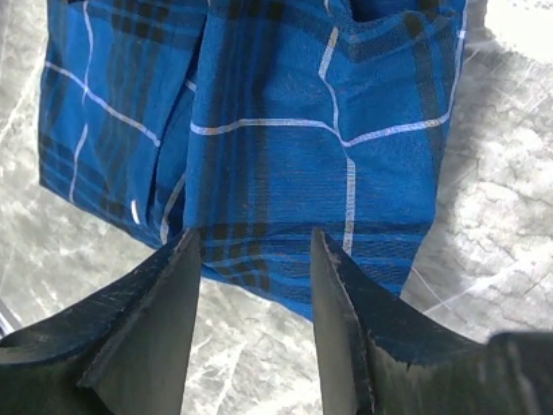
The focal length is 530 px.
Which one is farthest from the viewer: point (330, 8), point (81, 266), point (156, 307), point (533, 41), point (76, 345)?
point (81, 266)

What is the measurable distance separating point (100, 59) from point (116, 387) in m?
0.25

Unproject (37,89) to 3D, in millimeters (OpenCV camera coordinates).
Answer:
(-179, -88, 387)

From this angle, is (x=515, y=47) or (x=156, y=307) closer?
(x=156, y=307)

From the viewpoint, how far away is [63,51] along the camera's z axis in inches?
13.03

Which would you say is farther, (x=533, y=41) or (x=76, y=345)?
(x=533, y=41)

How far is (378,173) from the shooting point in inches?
8.61

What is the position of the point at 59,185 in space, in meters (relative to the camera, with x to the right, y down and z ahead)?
(-0.142, -0.015, 0.343)

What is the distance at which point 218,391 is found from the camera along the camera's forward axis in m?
0.32

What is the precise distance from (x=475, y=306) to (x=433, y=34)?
0.390 ft

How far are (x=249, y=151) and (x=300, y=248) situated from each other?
4.7cm

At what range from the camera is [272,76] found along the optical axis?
21.8 centimetres

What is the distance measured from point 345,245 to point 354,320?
0.459 feet

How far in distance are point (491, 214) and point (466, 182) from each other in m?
0.02

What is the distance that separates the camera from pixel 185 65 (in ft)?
0.81

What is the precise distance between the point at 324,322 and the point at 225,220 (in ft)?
0.45

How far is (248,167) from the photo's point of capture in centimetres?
23.2

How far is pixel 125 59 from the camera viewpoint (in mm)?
273

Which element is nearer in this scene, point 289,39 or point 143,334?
point 143,334

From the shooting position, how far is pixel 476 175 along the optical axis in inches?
8.72

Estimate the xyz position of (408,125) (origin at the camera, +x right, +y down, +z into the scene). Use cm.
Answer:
(5.1, -3.1, 20.2)

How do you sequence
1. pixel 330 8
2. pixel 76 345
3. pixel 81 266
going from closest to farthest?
pixel 76 345, pixel 330 8, pixel 81 266

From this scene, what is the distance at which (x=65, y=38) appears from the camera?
0.32 meters
